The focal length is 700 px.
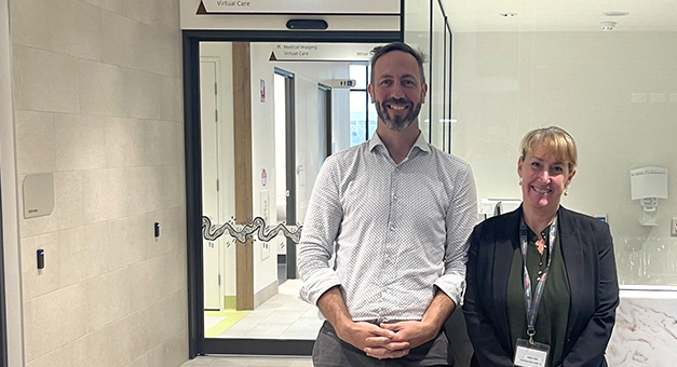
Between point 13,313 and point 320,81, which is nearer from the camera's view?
point 13,313

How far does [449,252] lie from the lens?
2.02m

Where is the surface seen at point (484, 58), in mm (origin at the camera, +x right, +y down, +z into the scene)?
(482, -414, 2351)

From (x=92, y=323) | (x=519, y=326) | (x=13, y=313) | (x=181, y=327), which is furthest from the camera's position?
(x=181, y=327)

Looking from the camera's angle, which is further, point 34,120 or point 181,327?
point 181,327

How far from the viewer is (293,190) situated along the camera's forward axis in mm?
5197

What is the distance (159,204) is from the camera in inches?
176

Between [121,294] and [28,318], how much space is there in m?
0.88

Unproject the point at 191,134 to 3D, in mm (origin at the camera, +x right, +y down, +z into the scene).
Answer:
(-1030, -345, 4874)

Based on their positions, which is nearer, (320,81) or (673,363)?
(673,363)

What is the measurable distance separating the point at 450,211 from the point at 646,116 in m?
0.73

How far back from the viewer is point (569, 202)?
7.21ft

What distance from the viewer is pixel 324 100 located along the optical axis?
509cm

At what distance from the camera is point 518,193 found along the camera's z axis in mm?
2252

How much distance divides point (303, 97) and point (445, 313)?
3.42 meters

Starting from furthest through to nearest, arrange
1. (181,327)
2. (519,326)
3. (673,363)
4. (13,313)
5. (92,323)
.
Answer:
(181,327)
(92,323)
(13,313)
(673,363)
(519,326)

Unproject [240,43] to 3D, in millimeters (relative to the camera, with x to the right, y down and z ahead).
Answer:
(-691, -983, 4895)

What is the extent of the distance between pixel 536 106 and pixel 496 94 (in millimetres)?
132

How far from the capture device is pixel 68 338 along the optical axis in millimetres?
3457

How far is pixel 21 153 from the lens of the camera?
9.99 ft

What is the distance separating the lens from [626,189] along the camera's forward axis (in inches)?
88.4

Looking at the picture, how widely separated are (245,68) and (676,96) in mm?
3257

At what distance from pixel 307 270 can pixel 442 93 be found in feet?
2.75
